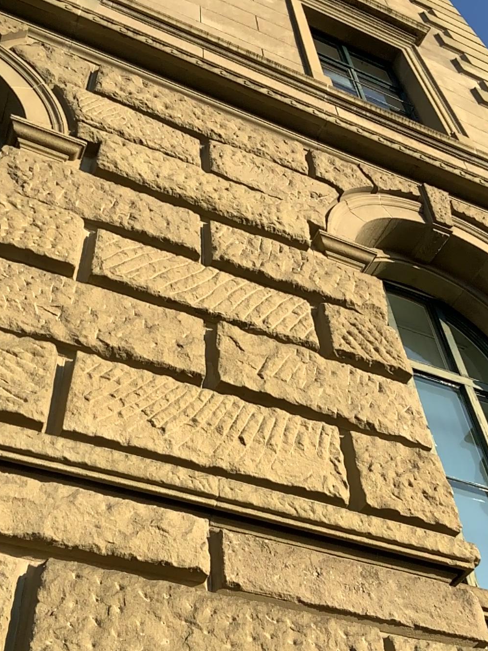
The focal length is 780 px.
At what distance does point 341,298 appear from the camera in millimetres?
4594

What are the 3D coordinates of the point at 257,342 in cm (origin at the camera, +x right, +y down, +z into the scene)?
(7, 8, 388)

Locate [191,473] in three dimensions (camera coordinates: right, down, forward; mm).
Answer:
(-206, 584, 3057)

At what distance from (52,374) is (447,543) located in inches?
71.4

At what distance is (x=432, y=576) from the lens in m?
3.26

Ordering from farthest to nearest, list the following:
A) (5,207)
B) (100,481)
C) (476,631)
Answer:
1. (5,207)
2. (476,631)
3. (100,481)

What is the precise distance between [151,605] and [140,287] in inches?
68.3

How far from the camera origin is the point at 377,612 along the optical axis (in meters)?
2.93

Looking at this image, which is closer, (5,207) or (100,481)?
(100,481)

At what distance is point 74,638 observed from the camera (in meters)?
2.29

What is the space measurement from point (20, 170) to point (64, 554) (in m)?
2.29

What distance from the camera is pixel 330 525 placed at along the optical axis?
10.3 feet

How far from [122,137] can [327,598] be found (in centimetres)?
317

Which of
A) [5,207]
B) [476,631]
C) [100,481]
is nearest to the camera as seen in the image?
[100,481]

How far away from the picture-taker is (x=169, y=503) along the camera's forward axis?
9.58 feet

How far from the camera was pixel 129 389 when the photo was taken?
324 centimetres

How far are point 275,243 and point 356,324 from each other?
75cm

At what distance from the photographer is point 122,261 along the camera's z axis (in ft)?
12.9

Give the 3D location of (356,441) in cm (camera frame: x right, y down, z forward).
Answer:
(52, 54, 362)

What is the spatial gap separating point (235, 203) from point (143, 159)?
628 mm

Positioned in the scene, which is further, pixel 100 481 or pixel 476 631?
pixel 476 631

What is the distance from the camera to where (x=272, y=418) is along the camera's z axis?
349 centimetres
